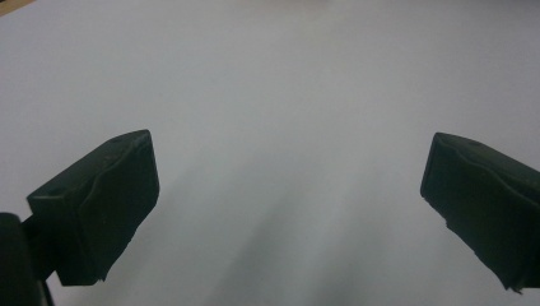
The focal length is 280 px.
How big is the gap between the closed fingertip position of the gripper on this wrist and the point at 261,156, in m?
0.058

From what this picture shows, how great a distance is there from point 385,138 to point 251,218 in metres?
0.095

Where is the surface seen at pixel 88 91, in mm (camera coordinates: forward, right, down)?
(205, -136, -46)

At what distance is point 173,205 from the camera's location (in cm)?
14.7

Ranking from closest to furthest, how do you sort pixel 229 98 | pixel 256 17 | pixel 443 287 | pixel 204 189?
pixel 443 287
pixel 204 189
pixel 229 98
pixel 256 17

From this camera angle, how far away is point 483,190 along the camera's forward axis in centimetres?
6.8

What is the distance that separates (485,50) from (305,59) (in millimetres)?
144

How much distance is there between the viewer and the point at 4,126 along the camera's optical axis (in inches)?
7.32

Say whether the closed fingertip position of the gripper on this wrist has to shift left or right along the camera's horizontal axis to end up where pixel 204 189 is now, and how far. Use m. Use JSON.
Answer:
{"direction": "left", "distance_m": 0.041}

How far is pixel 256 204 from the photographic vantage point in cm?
14.6

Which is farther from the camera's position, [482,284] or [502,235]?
[482,284]

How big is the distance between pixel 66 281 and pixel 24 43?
28.6 cm

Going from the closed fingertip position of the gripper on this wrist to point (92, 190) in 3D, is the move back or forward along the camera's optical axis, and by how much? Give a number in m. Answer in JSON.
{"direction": "back", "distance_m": 0.046}

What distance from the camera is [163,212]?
0.474ft

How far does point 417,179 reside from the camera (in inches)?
6.00

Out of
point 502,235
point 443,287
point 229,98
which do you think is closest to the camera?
point 502,235

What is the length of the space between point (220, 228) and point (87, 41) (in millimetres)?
226

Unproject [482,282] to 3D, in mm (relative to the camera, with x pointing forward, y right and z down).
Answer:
(120, 93, 57)

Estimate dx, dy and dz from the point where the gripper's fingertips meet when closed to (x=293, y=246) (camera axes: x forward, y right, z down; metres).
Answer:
(0.025, 0.006, 0.049)

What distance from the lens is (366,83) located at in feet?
0.653

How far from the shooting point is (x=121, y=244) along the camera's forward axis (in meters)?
0.072

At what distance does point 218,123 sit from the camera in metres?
0.181

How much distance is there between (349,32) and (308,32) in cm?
3.5

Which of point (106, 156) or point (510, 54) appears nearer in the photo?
point (106, 156)

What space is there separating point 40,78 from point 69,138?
82mm

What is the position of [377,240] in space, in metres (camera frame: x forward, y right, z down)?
(0.133, 0.052, 0.042)

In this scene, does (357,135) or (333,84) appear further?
(333,84)
